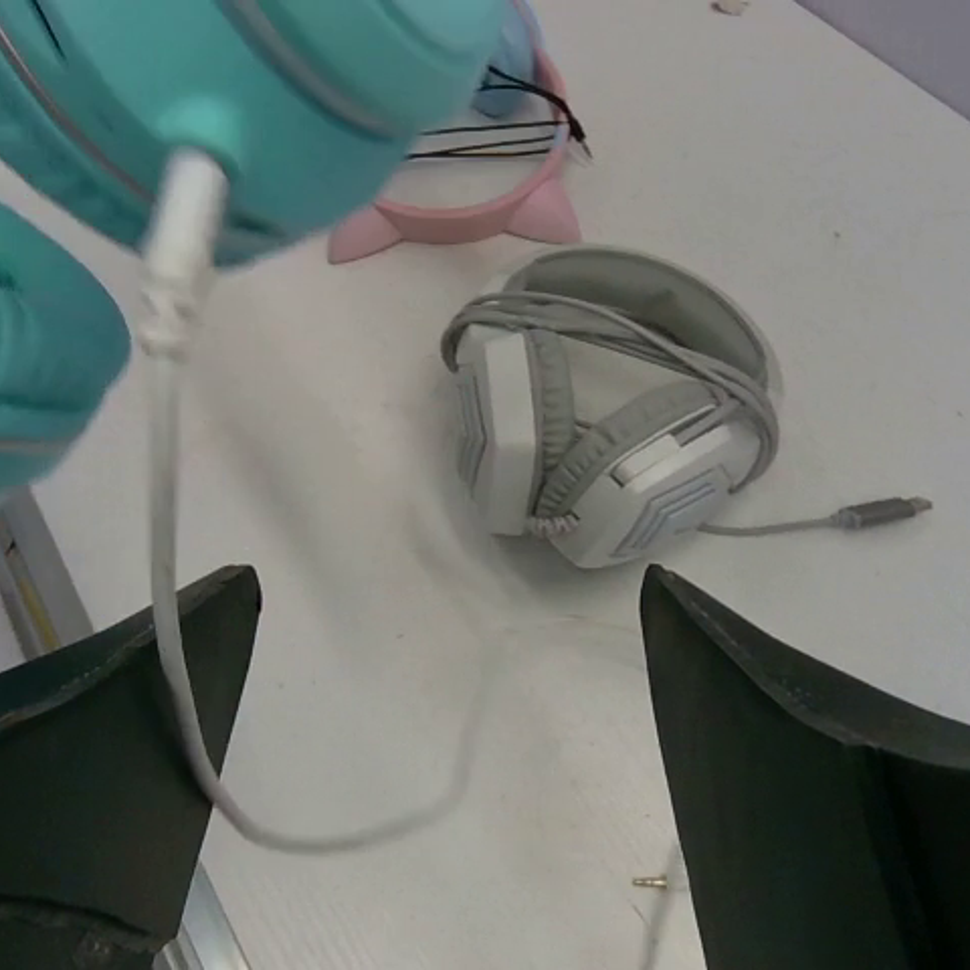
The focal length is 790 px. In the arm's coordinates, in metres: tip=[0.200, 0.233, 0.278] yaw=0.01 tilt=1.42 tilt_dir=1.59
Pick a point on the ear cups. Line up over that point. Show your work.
Ear cups: at (219, 102)
Spot straight below the gripper: (475, 809)
Offset right in the picture ≈ -0.026 m
Offset up in the picture ≈ 0.030 m
Picture right, in the arm's axes = (cos(yaw), sin(yaw)) = (cos(0.01), sin(0.01)) = (1.000, 0.010)
Picture up, in the arm's axes = (-sin(yaw), cos(yaw)) = (-0.010, 1.000)
Move = offset right × picture right + offset up × picture up = -0.026 × (1.000, 0.010) + 0.030 × (-0.010, 1.000) = (-0.026, 0.030) m
Goal = tip + move = (0.200, 0.233) + (-0.026, 0.030) = (0.174, 0.263) m
Distance to move = √((-0.026)² + 0.030²) = 0.040 m
Lined up before moving (within 0.02 m)? 0.040 ≥ 0.02, so no
